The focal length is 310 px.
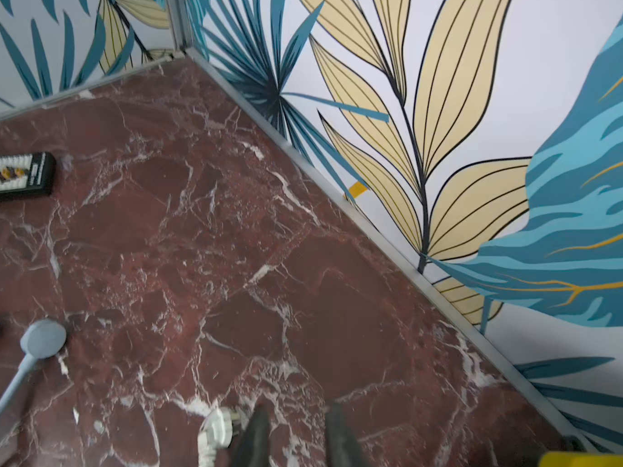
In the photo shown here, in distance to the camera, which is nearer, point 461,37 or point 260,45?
point 461,37

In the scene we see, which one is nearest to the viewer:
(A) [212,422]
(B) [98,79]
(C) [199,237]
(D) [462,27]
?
(D) [462,27]

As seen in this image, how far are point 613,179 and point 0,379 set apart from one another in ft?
2.02

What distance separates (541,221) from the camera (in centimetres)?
32.0

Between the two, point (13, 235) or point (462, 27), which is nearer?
point (462, 27)

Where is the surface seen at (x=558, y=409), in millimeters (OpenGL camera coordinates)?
(315, -212, -402)

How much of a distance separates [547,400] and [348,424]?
0.888ft

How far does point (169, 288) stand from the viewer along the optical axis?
1.263 feet

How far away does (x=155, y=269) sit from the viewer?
15.55 inches

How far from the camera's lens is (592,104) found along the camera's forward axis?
0.830 feet

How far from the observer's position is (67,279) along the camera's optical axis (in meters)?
0.37

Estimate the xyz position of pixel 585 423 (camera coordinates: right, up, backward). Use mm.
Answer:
(333, -217, -384)

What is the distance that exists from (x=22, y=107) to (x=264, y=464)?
78.5 cm

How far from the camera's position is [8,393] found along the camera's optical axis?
0.29m

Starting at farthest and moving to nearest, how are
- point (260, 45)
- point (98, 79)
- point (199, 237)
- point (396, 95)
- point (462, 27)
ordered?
point (98, 79) > point (260, 45) > point (199, 237) > point (396, 95) > point (462, 27)

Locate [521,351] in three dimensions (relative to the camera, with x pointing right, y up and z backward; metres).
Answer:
(0.271, -0.143, -0.407)

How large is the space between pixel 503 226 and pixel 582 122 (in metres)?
0.12

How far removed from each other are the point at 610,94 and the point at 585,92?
0.60 inches

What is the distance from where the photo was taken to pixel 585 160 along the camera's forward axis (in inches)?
10.73

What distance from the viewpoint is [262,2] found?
18.14 inches

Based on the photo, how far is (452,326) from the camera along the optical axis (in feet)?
1.38

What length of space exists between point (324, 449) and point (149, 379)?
0.679ft

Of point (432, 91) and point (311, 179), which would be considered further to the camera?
point (311, 179)
